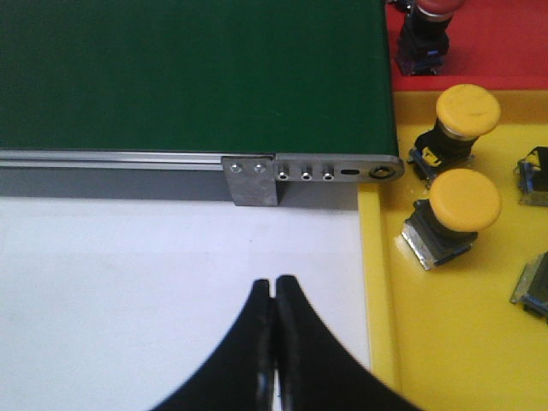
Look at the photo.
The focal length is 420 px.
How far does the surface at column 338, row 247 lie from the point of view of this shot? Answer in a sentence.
In camera coordinates, the surface at column 338, row 247 has a depth of 31 centimeters.
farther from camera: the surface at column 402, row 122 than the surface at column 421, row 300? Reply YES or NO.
YES
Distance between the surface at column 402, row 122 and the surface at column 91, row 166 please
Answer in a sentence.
The Euclidean distance from the surface at column 402, row 122 to the surface at column 91, row 166 measures 24 centimeters.
